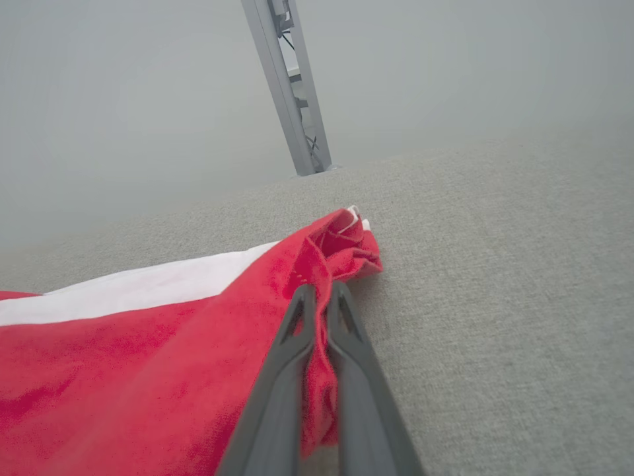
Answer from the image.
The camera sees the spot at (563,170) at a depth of 22.8 centimetres.
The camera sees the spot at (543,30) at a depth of 50.7 centimetres.
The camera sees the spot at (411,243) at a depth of 19.5 centimetres.
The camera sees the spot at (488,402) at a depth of 11.2 centimetres.
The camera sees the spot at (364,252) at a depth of 15.8 centimetres.
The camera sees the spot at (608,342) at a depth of 11.9 centimetres.
